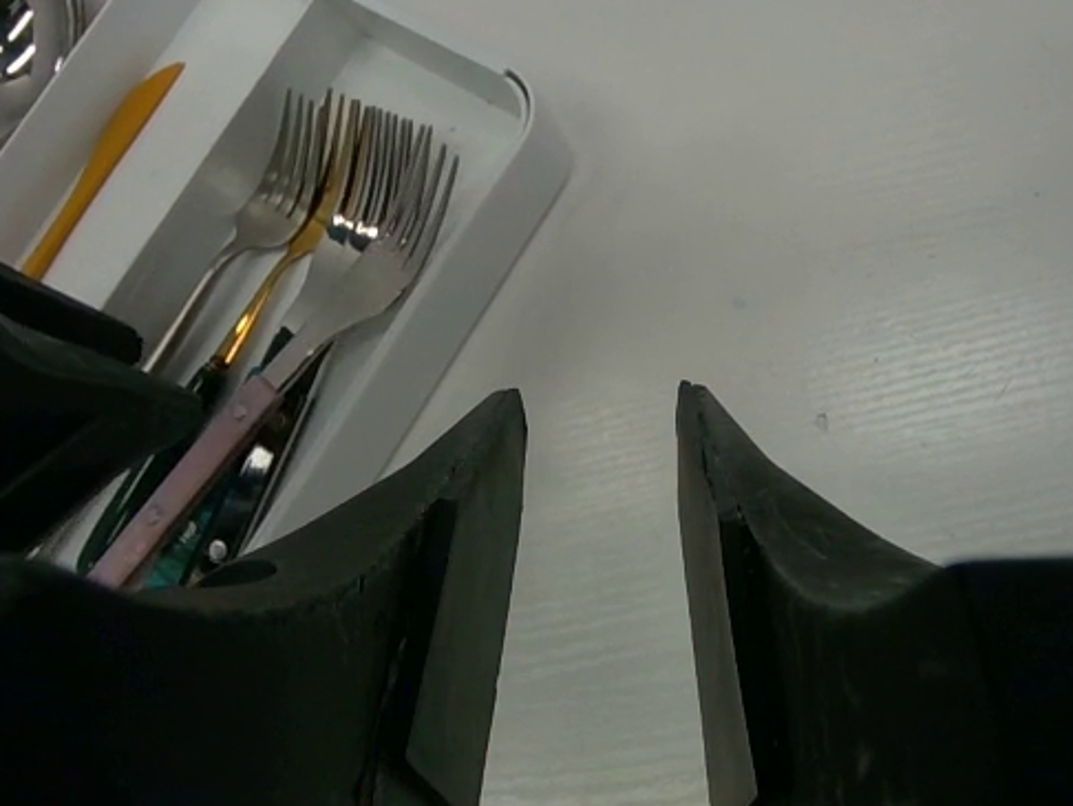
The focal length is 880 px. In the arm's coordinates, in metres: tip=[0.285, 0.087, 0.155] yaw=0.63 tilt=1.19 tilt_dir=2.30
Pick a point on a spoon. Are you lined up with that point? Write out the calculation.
Spoon: pixel (38, 9)
Where the gripper would land if it went straight down: (713, 482)
Gap right in the picture ~ -0.252 m
Gap up in the picture ~ 0.185 m
Picture right, in the arm's axes = (cos(yaw), sin(yaw)) = (cos(0.63), sin(0.63)) = (0.808, 0.589)
Picture up, in the arm's axes = (-sin(yaw), cos(yaw)) = (-0.589, 0.808)
Move = gap right * picture right + gap up * picture up = -0.252 * (0.808, 0.589) + 0.185 * (-0.589, 0.808) = (-0.313, 0.001) m
New position = tip + move = (0.285, 0.087) + (-0.313, 0.001) = (-0.028, 0.088) m
Distance to move = sqrt((-0.313)**2 + 0.001**2) = 0.313 m
Lined up (within 0.02 m)? 0.313 >= 0.02, so no
